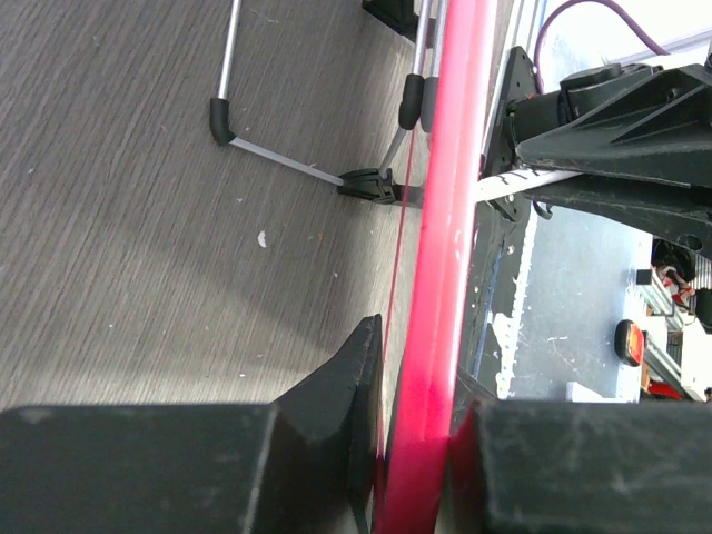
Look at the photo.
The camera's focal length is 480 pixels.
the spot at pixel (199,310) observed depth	0.274 m
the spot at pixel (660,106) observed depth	0.205 m
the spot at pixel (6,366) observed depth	0.215 m
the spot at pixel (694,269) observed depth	3.553 m
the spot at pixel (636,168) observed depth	0.184 m
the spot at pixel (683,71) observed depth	0.192 m
